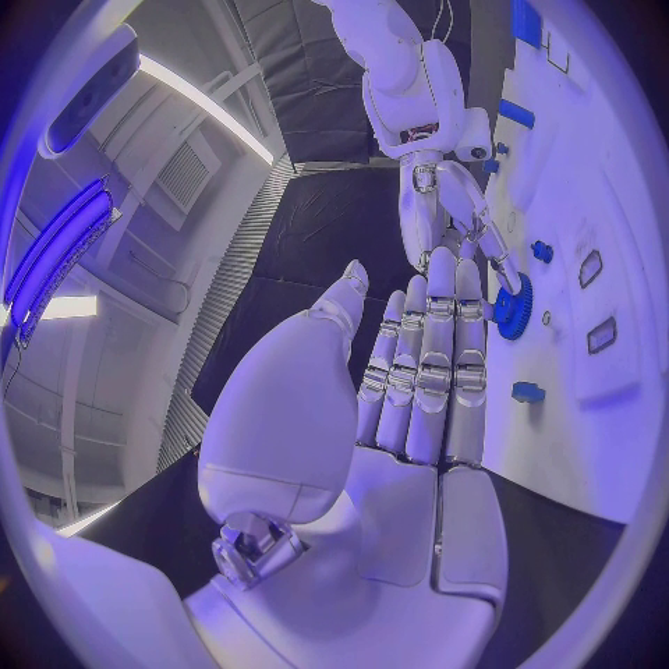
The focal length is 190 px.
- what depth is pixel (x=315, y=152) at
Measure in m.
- roughly 1.074 m
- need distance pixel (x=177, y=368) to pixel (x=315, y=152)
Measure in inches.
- roughly 67.9 in
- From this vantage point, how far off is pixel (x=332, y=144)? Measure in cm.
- roughly 100.3 cm
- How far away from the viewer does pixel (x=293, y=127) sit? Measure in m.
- roughly 0.969 m
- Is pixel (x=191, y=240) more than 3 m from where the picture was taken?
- nope
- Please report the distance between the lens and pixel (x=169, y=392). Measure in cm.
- roughly 122.8 cm
